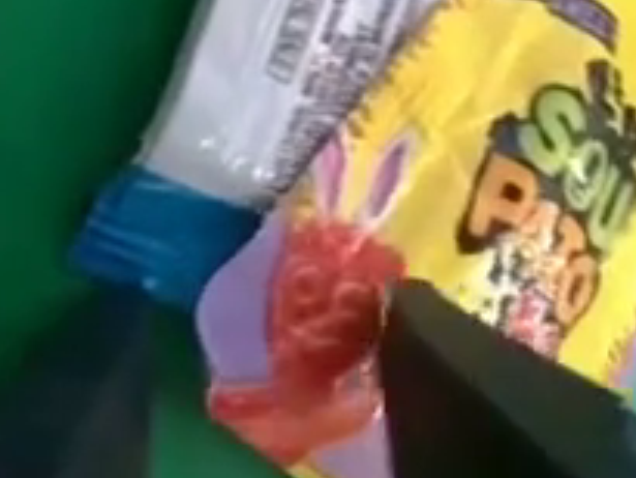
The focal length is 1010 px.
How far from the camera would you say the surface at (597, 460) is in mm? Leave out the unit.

71

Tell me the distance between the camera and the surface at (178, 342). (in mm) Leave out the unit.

109

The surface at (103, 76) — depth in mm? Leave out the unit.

97

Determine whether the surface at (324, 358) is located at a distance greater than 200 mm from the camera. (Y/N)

N

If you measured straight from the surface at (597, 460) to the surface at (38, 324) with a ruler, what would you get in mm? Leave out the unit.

53

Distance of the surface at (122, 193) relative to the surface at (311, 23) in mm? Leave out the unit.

27

